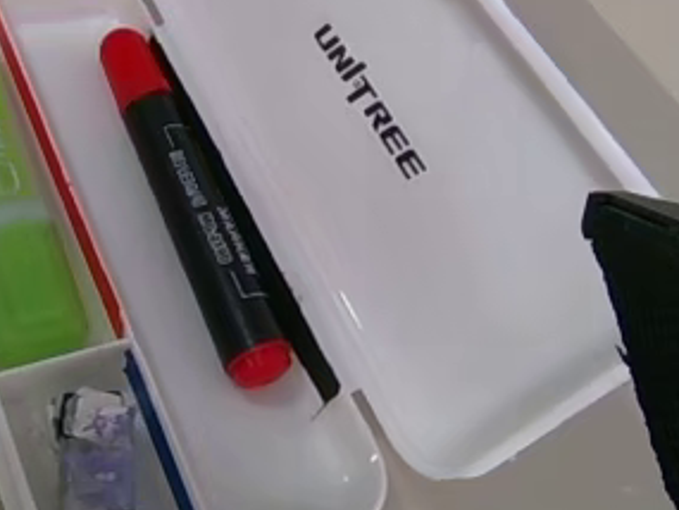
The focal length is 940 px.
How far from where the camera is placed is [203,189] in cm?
26.6

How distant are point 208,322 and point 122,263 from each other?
0.032 meters

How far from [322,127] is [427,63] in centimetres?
3.8

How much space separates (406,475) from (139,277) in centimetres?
9.4

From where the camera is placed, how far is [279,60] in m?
0.269

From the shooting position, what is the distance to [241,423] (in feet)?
0.834

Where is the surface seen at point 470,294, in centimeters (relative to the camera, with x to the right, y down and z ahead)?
(3.1, 0.9, 23.4)

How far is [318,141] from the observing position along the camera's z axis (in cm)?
26.3

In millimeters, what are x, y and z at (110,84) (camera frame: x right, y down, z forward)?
(-72, -54, 289)

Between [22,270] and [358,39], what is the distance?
0.350 feet

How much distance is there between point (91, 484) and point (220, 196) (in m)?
0.089

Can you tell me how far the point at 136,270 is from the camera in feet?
0.870

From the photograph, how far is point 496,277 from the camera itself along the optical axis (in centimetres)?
22.9

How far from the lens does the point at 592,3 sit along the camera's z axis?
1.472 ft

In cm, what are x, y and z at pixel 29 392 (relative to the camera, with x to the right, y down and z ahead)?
(-7.6, 3.4, 22.7)

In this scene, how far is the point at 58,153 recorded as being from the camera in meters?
0.262

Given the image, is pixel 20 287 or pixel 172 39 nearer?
pixel 20 287

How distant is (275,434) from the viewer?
0.256m

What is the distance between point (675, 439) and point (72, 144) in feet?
0.730
